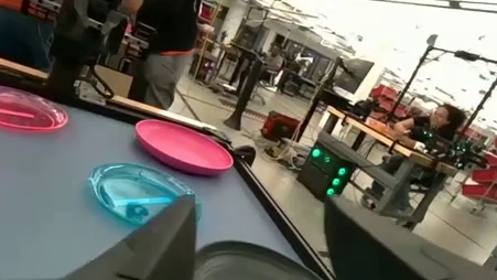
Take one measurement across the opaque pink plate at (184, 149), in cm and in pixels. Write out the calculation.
Real span ≈ 18.9 cm
Edges: (136, 130), (229, 167)
Span in pixels = √((229 − 136)² + (167 − 130)²) = 100 px
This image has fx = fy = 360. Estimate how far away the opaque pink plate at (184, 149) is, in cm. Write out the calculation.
Distance = focal length × real span ÷ span in pixels = 360 × 18.9 ÷ 100 = 68.0 cm
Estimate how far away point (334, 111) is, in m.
3.957
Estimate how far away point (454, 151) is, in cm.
337.4
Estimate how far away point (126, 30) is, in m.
0.549
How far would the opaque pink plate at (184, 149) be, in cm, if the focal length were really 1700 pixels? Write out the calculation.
Distance = focal length × real span ÷ span in pixels = 1700 × 18.9 ÷ 100 = 321.3 cm
